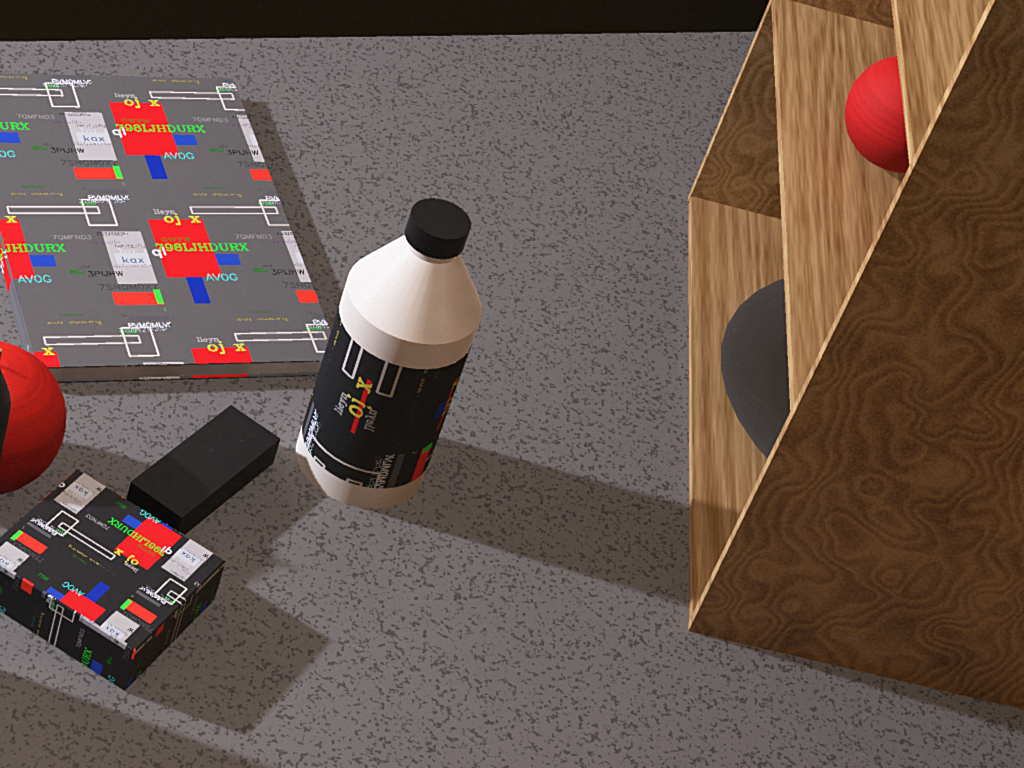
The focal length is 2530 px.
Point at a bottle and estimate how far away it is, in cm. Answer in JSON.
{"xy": [392, 363], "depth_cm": 123.2}
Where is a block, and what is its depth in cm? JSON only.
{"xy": [204, 470], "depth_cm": 126.0}
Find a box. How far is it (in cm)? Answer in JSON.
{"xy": [103, 578], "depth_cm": 117.5}
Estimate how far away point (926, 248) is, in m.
1.127
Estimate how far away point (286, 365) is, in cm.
135.1
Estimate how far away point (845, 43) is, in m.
1.452
